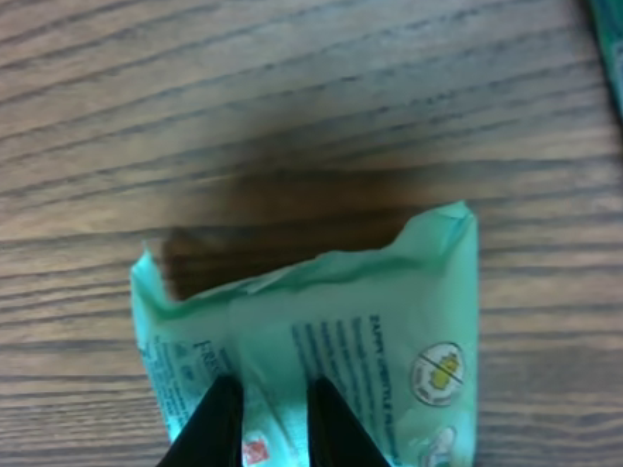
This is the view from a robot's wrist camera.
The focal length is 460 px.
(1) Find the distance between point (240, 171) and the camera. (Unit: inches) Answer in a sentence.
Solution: The range from the camera to point (240, 171) is 4.5 inches.
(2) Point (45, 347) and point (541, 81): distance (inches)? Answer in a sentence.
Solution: Between point (45, 347) and point (541, 81), the distance is 5.8 inches.
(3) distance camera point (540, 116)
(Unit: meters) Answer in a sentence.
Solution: Seen from the camera, point (540, 116) lies at a depth of 0.107 meters.
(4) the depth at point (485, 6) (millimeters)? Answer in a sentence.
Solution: From where the picture was taken, point (485, 6) is about 103 millimeters away.
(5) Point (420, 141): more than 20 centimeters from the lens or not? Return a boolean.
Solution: False
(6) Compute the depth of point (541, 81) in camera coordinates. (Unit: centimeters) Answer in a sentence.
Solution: From the viewpoint of this photo, point (541, 81) is 10.5 centimeters away.
